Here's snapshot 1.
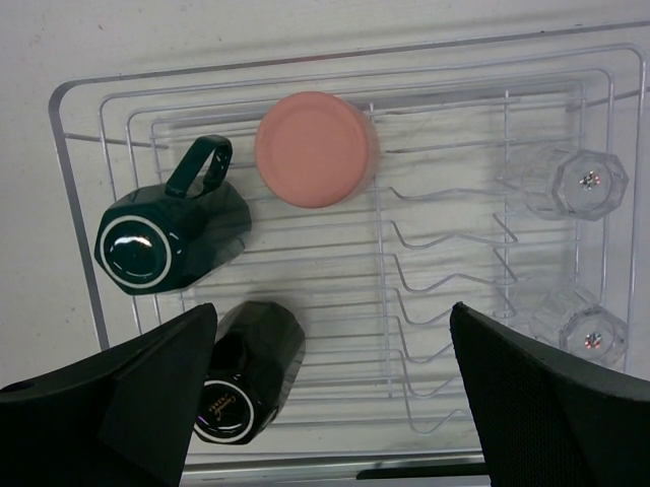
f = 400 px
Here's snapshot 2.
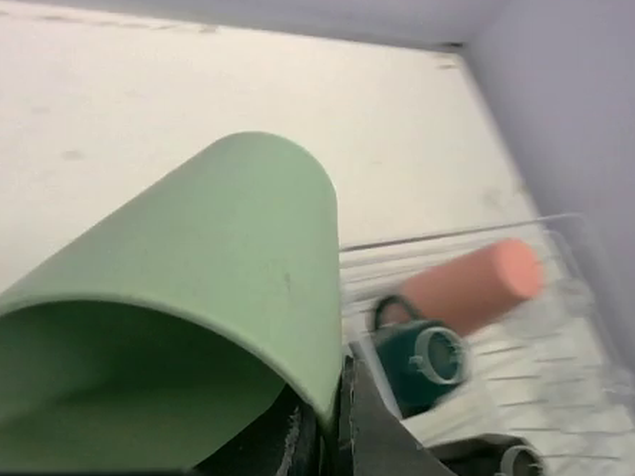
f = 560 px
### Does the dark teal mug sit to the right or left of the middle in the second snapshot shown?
Right

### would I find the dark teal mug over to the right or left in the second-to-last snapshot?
Left

